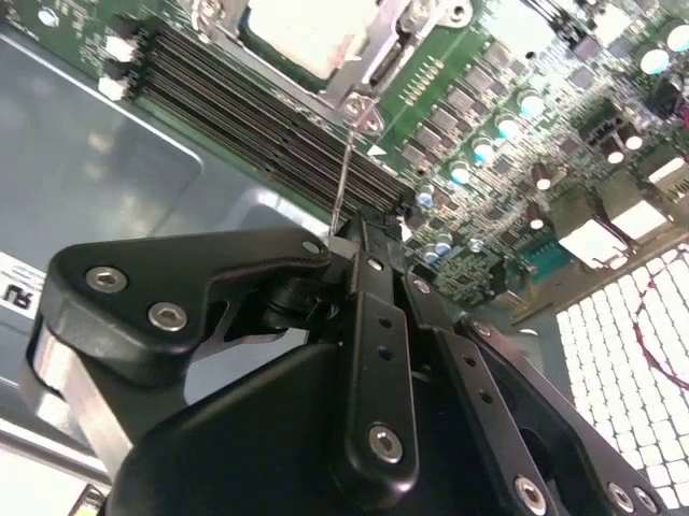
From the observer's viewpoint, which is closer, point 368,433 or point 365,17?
point 368,433

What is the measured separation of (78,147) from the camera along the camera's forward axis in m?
0.182

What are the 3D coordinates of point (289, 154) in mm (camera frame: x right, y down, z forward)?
(-26, -50, 211)

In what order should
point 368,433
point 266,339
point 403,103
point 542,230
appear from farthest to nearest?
point 542,230, point 403,103, point 266,339, point 368,433

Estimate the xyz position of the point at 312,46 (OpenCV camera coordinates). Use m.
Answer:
(-0.012, -0.083, 0.169)

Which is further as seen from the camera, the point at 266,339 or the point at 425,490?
the point at 266,339

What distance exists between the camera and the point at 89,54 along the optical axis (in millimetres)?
198

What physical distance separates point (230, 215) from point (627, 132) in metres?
0.173

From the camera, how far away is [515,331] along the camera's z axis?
0.214m

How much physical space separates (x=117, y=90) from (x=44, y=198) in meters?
0.060

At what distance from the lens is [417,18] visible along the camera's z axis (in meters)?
0.158

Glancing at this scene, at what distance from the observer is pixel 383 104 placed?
0.186 m

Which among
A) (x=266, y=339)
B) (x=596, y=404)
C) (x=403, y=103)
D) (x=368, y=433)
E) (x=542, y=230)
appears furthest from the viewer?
(x=542, y=230)

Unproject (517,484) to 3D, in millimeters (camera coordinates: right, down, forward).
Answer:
(27, 35, 65)

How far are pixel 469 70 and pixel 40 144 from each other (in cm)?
17.6

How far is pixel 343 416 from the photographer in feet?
0.213

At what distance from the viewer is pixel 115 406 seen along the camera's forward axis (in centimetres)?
6.3

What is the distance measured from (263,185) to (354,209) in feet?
0.165

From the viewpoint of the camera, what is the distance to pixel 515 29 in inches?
6.20

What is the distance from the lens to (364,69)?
0.565ft

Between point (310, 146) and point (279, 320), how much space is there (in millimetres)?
120

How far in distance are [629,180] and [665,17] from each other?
2.32 inches

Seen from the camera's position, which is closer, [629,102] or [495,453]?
[495,453]
